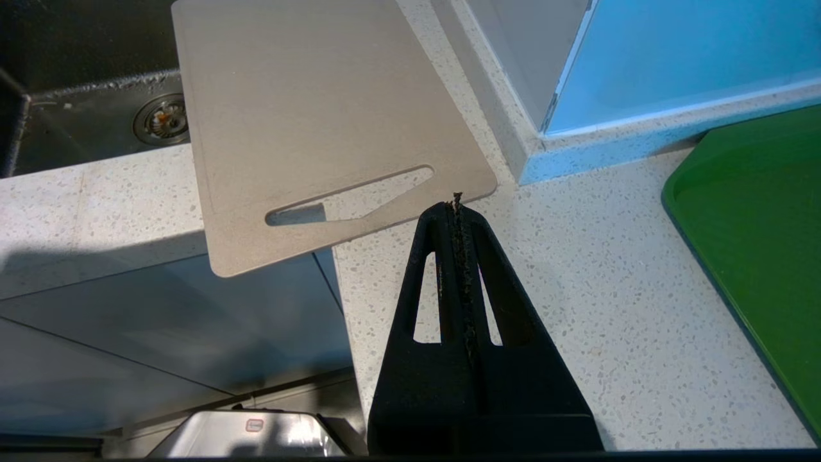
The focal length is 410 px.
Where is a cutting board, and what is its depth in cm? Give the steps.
Position in the image: (323, 113)
Edge pixels: (192, 140), (451, 99)
Apparent span = √((451 - 192)² + (140 - 99)²) = 262 px
Actual span ≈ 25.4 cm
Distance = focal length · actual span / apparent span = 410 · 25.4 / 262 = 39.7 cm
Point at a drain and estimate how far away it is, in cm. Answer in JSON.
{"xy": [161, 120], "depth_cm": 70.3}
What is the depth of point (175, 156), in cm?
38.7
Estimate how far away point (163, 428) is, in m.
1.106
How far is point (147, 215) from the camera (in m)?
0.356
